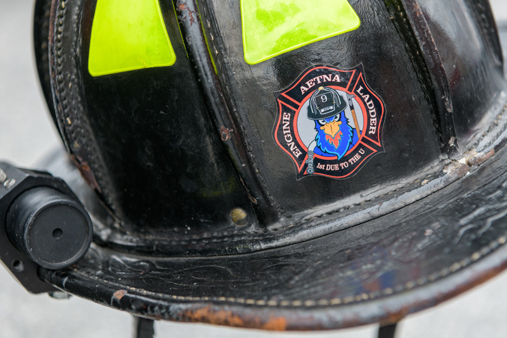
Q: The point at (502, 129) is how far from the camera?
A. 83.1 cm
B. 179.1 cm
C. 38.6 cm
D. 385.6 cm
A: C.
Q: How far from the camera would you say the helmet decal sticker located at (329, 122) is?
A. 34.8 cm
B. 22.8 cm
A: A.
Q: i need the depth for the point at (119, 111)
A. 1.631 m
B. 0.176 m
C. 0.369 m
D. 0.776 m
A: C.
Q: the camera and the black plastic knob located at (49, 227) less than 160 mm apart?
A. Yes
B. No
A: B.
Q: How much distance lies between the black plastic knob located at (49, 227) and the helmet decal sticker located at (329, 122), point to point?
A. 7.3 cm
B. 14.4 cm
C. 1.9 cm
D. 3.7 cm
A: B.
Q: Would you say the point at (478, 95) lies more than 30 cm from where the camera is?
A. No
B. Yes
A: B.
